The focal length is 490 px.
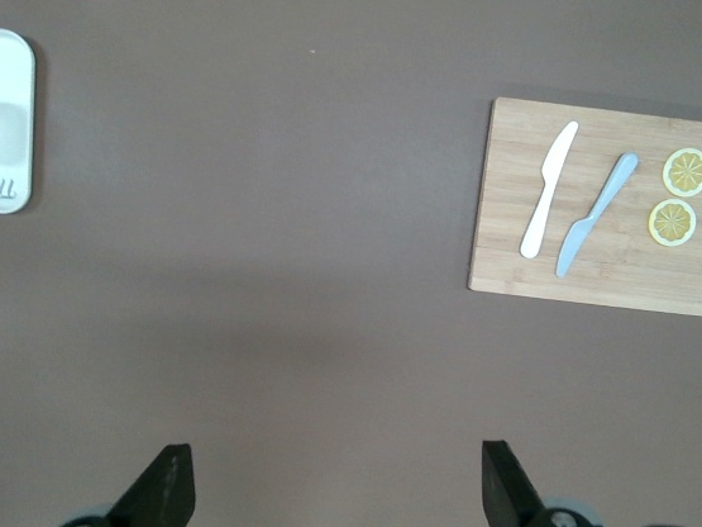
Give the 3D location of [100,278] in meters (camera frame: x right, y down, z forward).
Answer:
(-0.322, 0.019, 0.640)

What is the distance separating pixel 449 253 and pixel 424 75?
22.2 centimetres

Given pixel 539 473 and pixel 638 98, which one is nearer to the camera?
pixel 638 98

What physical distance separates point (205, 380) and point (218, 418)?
0.05 metres

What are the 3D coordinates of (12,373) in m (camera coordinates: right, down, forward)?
(-0.447, 0.145, 0.655)

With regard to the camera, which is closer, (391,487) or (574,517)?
(574,517)

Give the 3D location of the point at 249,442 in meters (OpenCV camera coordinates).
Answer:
(-0.134, 0.238, 0.650)

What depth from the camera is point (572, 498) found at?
2.092ft

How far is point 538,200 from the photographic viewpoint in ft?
1.95

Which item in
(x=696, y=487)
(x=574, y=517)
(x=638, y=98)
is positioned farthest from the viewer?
(x=696, y=487)

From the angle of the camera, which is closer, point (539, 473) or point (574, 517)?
point (574, 517)

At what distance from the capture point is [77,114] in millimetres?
623

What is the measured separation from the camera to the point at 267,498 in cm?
65.6

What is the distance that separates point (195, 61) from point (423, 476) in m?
0.61

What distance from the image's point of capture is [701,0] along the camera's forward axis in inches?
22.70

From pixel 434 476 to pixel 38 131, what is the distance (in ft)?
2.22

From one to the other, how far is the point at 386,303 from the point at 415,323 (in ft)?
0.15

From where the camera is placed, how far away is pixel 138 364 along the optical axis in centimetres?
64.7

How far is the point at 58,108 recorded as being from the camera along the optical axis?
2.045ft

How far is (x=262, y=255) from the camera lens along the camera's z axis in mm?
628

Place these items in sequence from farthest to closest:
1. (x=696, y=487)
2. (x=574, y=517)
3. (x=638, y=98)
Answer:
(x=696, y=487) > (x=638, y=98) > (x=574, y=517)

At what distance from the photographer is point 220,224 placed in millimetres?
627

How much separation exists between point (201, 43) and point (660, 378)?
0.72 m
